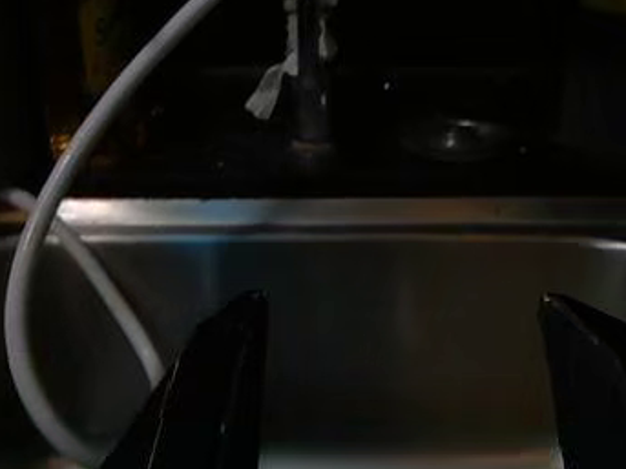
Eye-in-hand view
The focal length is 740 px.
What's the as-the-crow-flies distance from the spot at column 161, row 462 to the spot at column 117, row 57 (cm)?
45.6
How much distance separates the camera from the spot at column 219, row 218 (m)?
0.480
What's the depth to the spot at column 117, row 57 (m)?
0.492
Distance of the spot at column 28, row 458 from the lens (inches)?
20.3
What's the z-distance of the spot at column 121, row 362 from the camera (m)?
0.506
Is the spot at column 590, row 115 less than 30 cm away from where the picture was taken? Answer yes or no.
no
